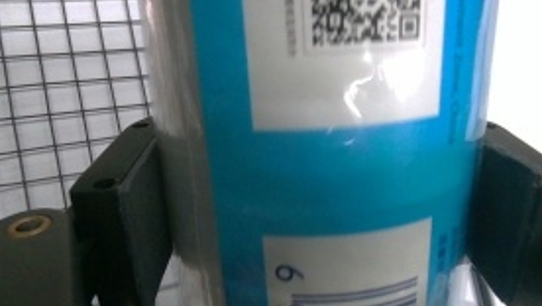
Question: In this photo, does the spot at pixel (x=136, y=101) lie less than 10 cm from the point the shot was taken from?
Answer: no

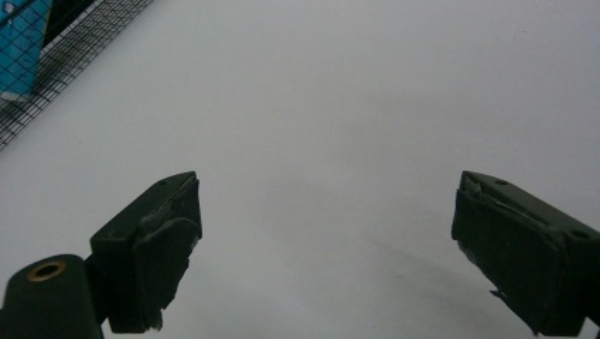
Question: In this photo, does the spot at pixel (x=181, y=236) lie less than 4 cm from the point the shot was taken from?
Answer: no

